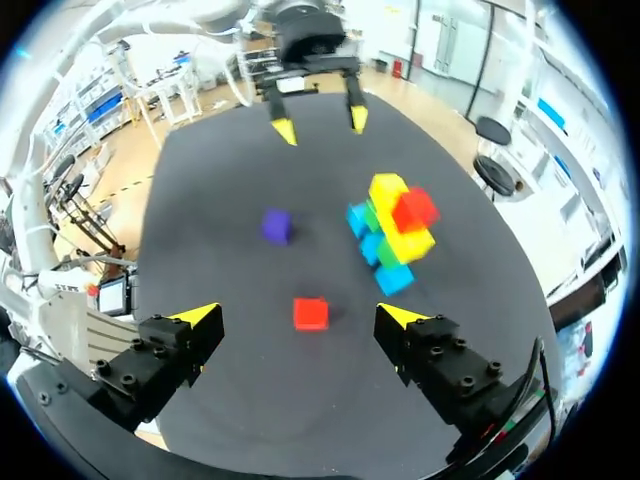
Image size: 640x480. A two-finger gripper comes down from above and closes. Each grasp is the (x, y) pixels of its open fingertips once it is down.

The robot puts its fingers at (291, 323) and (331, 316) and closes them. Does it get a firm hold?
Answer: Yes

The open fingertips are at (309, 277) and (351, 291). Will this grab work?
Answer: No

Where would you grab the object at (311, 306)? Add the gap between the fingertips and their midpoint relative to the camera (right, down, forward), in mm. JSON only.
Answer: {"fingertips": [[287, 318], [335, 314]], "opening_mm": 52, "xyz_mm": [5, 91, 216]}

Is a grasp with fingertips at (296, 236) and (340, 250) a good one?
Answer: No

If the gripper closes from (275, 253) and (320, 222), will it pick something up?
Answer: No

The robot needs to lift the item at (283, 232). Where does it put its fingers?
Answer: [[261, 228], [298, 235]]

